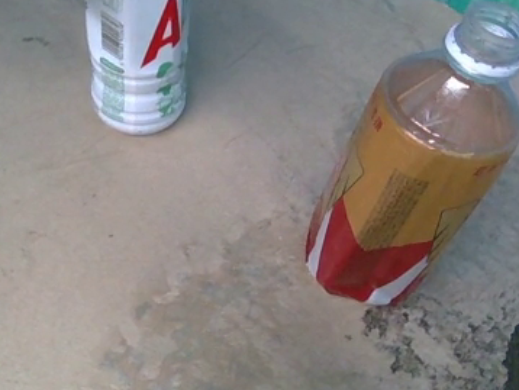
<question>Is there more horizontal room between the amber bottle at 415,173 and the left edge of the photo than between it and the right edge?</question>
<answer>Yes.</answer>
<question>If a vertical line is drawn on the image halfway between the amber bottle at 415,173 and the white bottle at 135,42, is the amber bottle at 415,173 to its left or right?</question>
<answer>Right.</answer>
